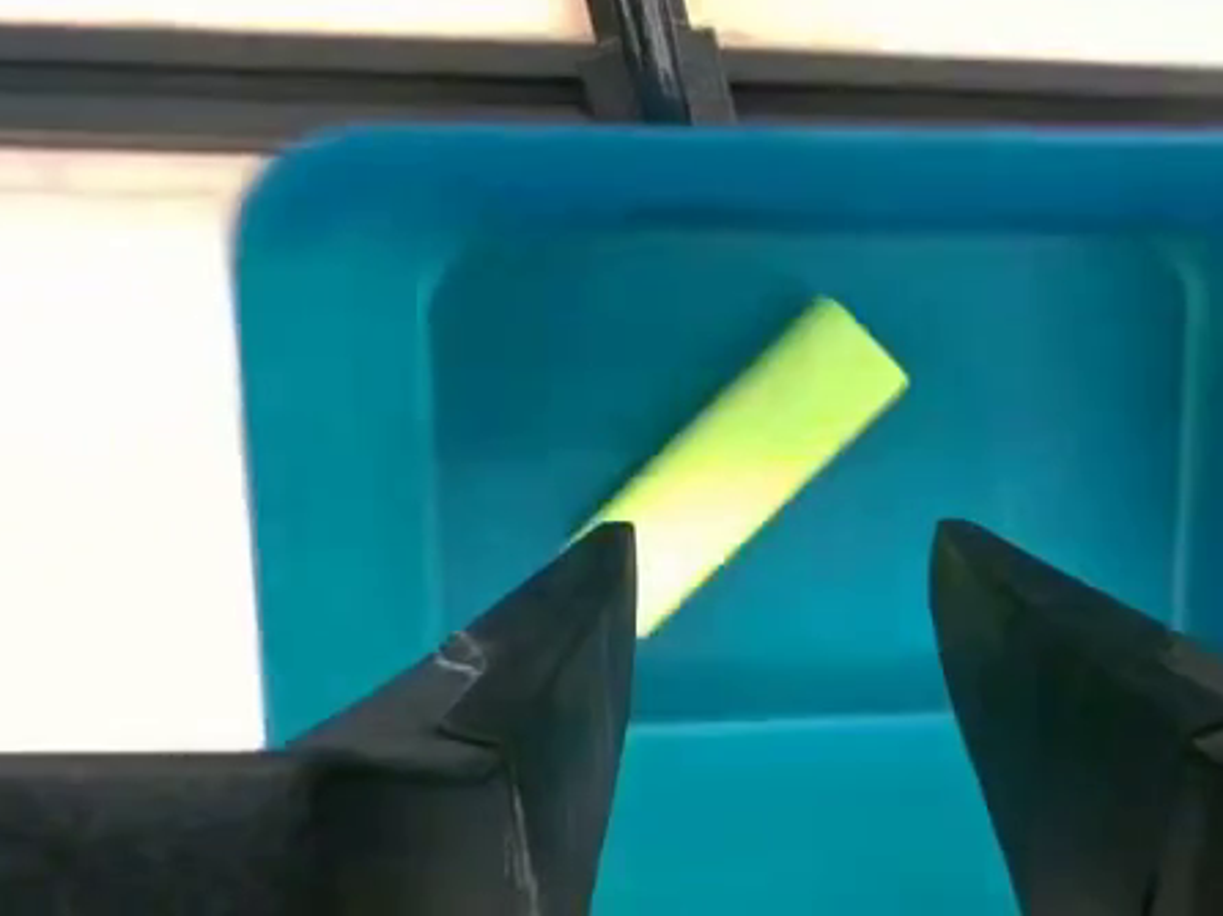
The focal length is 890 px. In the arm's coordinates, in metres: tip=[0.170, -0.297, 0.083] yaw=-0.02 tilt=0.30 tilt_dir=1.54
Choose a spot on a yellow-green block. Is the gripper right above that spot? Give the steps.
Yellow-green block: at (752, 456)
Spot straight below the gripper: (770, 486)
Gap right in the image ≈ -0.003 m
Gap up in the image ≈ 0.007 m
Image right, in the arm's axes = (cos(yaw), sin(yaw)) = (cos(-0.02), sin(-0.02)) = (1.000, -0.020)
Image up, in the arm's axes = (-sin(yaw), cos(yaw)) = (0.020, 1.000)
Move = gap right · image right + gap up · image up = -0.003 · (1.000, -0.020) + 0.007 · (0.020, 1.000) = (-0.003, 0.007) m
Target = tip + move = (0.170, -0.297) + (-0.003, 0.007) = (0.167, -0.290) m
Distance to move = √((-0.003)² + 0.007²) = 0.008 m
Lined up (within 0.02 m)? 0.008 < 0.02, so yes
